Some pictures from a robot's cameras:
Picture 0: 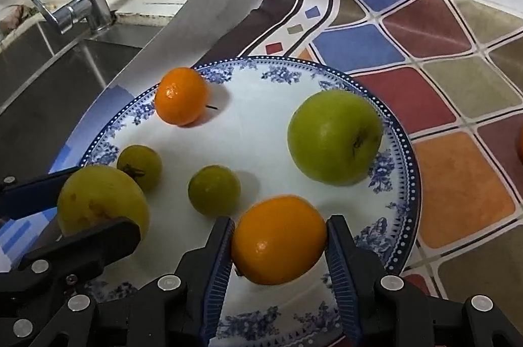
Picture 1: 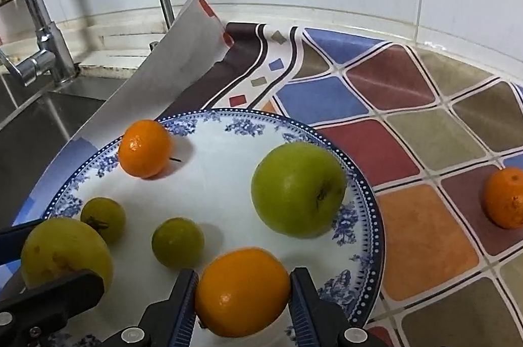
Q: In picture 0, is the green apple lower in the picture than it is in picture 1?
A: No
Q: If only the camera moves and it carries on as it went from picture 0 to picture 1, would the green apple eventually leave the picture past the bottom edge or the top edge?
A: The bottom edge
